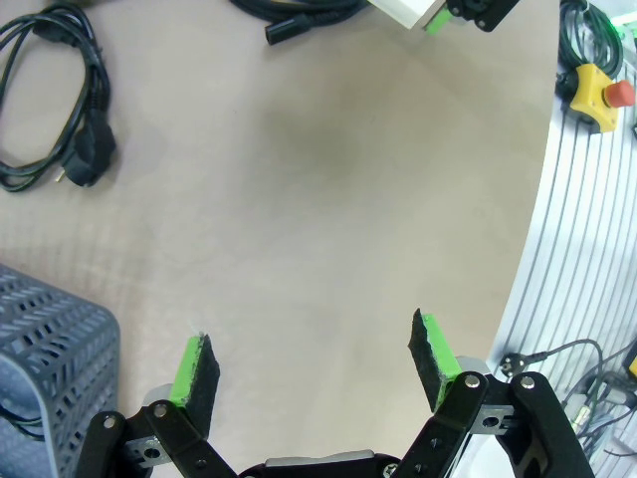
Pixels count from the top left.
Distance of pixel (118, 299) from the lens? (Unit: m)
0.248 m
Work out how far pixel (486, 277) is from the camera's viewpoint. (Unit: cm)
27.5 cm
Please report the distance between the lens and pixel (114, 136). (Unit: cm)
23.3 cm
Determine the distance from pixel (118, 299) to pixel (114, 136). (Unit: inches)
4.9 in
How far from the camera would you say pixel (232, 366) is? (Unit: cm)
26.3 cm
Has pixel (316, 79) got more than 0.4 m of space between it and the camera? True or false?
false
